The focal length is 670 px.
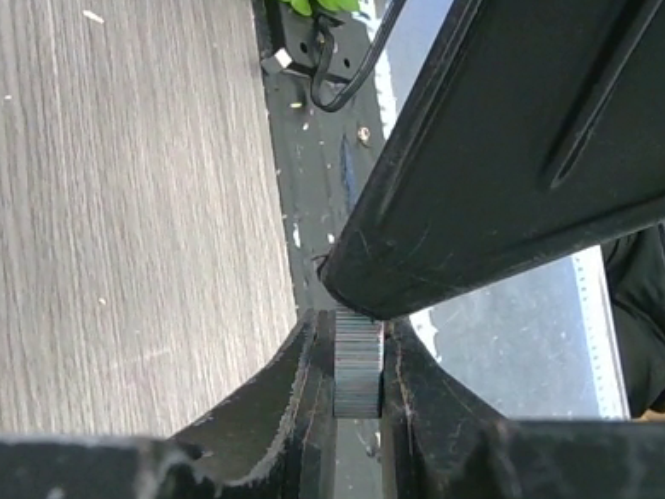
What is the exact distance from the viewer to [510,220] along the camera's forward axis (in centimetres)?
9.9

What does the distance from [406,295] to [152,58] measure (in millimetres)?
220

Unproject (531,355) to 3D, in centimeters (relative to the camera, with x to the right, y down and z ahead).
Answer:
(16.8, 8.9, 56.0)

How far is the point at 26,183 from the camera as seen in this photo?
0.231 metres

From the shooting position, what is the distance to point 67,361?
232 mm

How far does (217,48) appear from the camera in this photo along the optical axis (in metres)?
0.318

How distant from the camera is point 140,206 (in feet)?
0.877

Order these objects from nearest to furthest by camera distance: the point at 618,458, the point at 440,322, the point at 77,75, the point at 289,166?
the point at 618,458 → the point at 77,75 → the point at 289,166 → the point at 440,322

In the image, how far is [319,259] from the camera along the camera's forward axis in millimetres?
354

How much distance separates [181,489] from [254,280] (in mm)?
280

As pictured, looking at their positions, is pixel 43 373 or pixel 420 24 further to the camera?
pixel 420 24

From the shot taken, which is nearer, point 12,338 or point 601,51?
point 601,51

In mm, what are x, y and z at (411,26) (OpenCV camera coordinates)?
(58, -164, 487)

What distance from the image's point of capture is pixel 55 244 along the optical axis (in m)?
0.236

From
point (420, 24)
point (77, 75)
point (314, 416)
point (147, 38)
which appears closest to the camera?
point (314, 416)

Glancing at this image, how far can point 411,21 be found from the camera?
489 mm

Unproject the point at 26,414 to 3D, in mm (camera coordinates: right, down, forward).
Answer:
(-97, 52, 218)

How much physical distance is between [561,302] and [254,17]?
1.437 ft

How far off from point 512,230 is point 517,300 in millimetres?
477

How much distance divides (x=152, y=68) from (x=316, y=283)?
13.2cm

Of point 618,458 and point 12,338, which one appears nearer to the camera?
point 618,458

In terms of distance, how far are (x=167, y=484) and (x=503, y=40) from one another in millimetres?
82

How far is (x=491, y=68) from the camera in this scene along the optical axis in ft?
0.315
